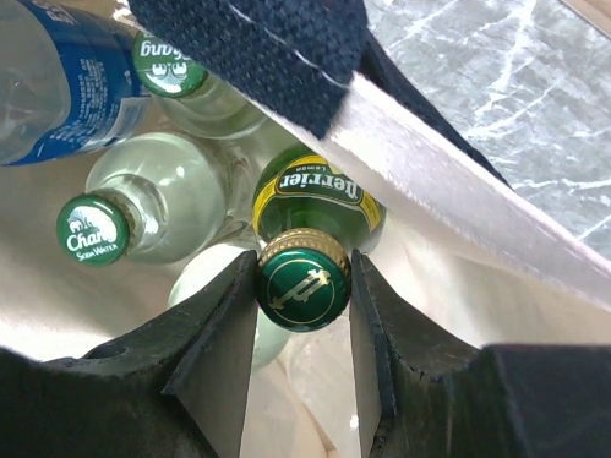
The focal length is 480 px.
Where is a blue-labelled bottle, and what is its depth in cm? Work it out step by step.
Location: (29, 81)
Edges: (34, 0), (34, 162)
Span in the image = 162 - 0 = 162 px
True span ≈ 5.7 cm
Distance from the camera = focal length * true span / span in the image = 480 * 5.7 / 162 = 16.9 cm
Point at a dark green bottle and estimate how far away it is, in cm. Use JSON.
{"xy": [315, 216], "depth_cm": 17.6}
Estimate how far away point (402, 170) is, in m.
0.08
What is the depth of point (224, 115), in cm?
19.8
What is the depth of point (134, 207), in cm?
18.1
